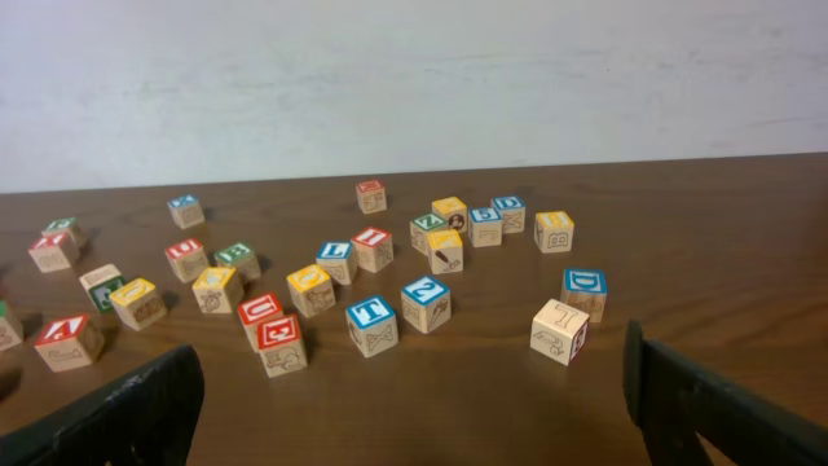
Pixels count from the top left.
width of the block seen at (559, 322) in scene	39 millimeters
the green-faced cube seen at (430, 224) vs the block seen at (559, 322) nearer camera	the block
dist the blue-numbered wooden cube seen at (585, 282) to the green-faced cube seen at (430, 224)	160 millimeters
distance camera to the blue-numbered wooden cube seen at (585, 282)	333 millimeters
